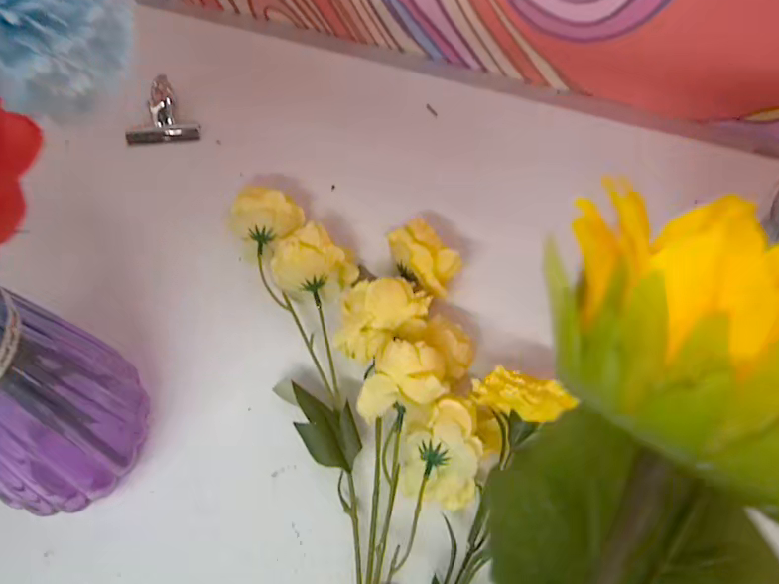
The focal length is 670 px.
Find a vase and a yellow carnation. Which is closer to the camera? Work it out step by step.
Vase: pixel (44, 427), depth ~ 36.3 cm
Yellow carnation: pixel (421, 253), depth ~ 47.6 cm
Compare the depths: 36.3 < 47.6
Answer: vase
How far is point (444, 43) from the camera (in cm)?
62.7
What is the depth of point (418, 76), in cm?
60.9
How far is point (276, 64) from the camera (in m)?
0.616
